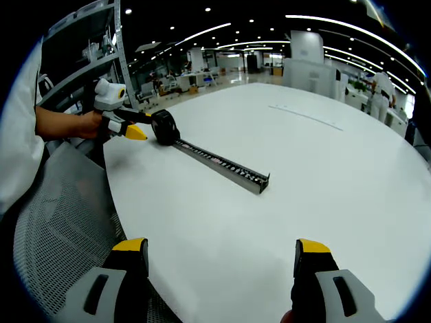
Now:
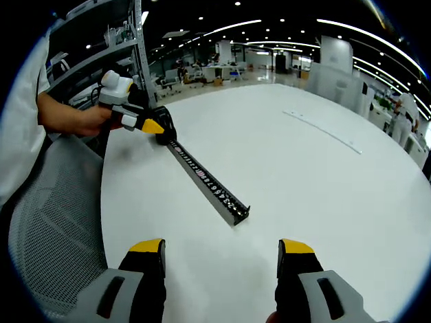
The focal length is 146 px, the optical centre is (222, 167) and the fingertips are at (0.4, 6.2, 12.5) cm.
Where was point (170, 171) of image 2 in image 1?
[183, 165]
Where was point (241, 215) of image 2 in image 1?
[263, 183]
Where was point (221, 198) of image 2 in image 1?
[242, 175]
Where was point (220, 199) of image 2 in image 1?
[242, 175]
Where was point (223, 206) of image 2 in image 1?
[246, 180]
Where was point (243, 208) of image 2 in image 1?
[263, 178]
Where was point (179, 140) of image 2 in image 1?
[183, 139]
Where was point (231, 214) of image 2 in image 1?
[255, 184]
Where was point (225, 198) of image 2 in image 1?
[246, 174]
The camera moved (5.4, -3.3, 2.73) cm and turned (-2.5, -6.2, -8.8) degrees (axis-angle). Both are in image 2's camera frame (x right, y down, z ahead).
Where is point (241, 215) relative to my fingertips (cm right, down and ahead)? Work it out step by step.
In image 1: (263, 183)
Lens distortion: small
Without the rotation = (263, 183) rotated by (2.5, 6.2, 8.8) degrees = (278, 185)
Shift in x = 278 - 241 = 37 px
Pixels from centre = 278 - 222 = 56 px
Depth = (focal length * move right - pixels from centre * move ahead) / shift = (146 * 5.4 - 56 * 2.73) / 37 = (788.4 - 152.88) / 37 = 635.52 / 37 = 17.2 cm
Right of the camera ≈ 2.4 cm
Down from the camera ≈ 5.9 cm
Offset = (right, down, depth) - fingertips = (2.4, 5.9, 17.2) - (0.4, 6.2, 12.5) = (2.0, -0.3, 4.7) cm
Between the fingers? no
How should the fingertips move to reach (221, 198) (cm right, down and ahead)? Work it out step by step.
In image 1: (242, 175)
Lens distortion: small
Without the rotation = (242, 175) rotated by (2.5, 6.2, 8.8) degrees = (257, 173)
Shift in x = 257 - 221 = 36 px
Pixels from centre = 257 - 222 = 35 px
Depth = (focal length * move right - pixels from centre * move ahead) / shift = (146 * 5.4 - 35 * 2.73) / 36 = (788.4 - 95.55) / 36 = 692.85 / 36 = 19.2 cm
Right of the camera = (x - centre x) * depth / focal length = (221 - 222) * 19.2 / 146 = -0.1 cm
Down from the camera = (y - centre y) * depth / focal length = (198 - 167) * 19.2 / 146 = 4.1 cm
Offset = (right, down, depth) - fingertips = (-0.1, 4.1, 19.2) - (0.4, 6.2, 12.5) = (-0.5, -2.1, 6.7) cm
Between the fingers? no
